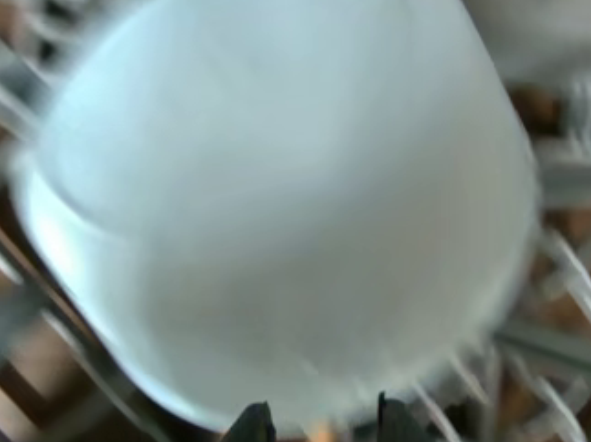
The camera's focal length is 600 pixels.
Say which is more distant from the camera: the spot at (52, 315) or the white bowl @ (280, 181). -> spot at (52, 315)
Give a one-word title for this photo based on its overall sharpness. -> Blurry
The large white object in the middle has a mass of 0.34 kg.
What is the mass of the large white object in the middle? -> The large white object has a mass of 0.34 kg.
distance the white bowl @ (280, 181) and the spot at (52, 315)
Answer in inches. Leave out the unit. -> 4
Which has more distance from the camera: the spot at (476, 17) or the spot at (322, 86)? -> spot at (476, 17)
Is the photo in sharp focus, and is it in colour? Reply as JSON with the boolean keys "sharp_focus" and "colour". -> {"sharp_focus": false, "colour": true}
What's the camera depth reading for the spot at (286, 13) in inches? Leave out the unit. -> 5
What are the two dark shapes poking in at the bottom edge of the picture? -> They look like the tips of the gripper's fingers.
